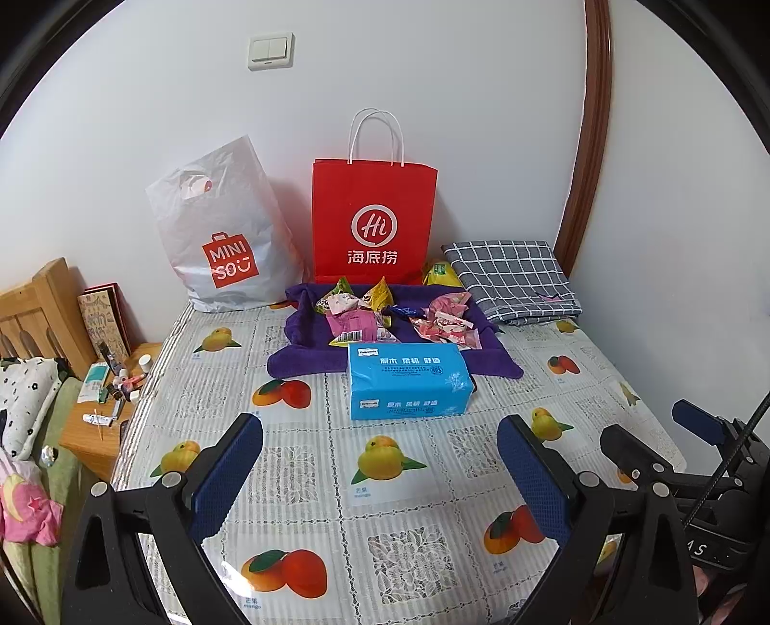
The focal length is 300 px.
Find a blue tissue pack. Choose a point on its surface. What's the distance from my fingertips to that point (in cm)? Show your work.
Where the fingertips would meet: pixel (379, 411), depth ≈ 13.1 cm
Blue tissue pack: pixel (397, 381), depth ≈ 34.9 cm
Ahead = object depth - fingertip depth = 34.9 - 13.1 = 21.8 cm
Right of the fingertips ≈ 2.1 cm
Down from the fingertips ≈ 2.1 cm
Straight-line distance = √(ahead² + right² + down²) = √(21.8² + 2.1² + 2.1²) = 22.0 cm
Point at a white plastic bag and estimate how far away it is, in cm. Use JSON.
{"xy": [225, 237], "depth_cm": 43.9}
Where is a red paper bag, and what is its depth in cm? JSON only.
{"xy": [373, 209], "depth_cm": 50.0}
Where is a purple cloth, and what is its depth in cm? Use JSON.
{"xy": [308, 355], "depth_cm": 40.7}
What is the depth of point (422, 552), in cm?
23.4
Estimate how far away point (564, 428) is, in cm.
36.6
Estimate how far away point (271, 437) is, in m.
0.330
